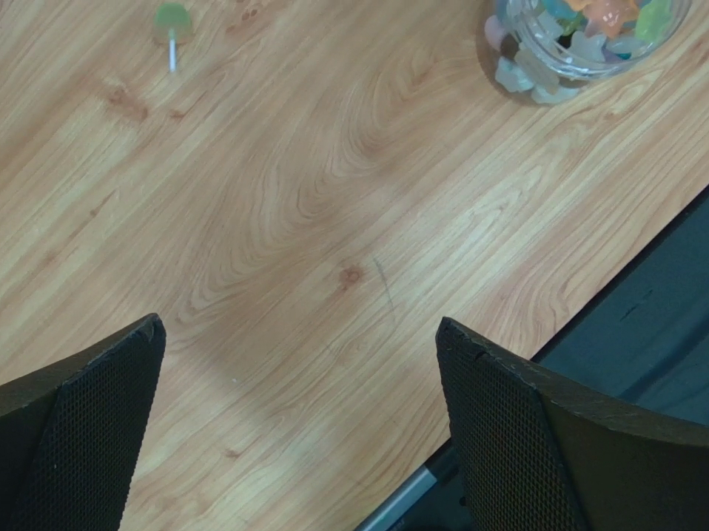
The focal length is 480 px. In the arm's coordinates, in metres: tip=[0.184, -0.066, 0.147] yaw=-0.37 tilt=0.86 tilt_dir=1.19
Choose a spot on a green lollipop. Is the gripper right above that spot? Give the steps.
Green lollipop: pixel (174, 22)
Where the gripper would land: (300, 298)
Offset right in the image ~ -0.075 m
Offset up in the image ~ 0.163 m
Image right, in the arm's axes = (cos(yaw), sin(yaw)) = (cos(-0.37), sin(-0.37)) = (0.932, -0.362)
Image up, in the arm's axes = (-sin(yaw), cos(yaw)) = (0.362, 0.932)
Move = offset right * image right + offset up * image up = -0.075 * (0.932, -0.362) + 0.163 * (0.362, 0.932) = (-0.011, 0.179) m
New position = tip + move = (0.184, -0.066) + (-0.011, 0.179) = (0.173, 0.113) m
Distance to move = sqrt((-0.011)**2 + 0.179**2) = 0.179 m
Lined up (within 0.02 m)? 0.179 >= 0.02, so no
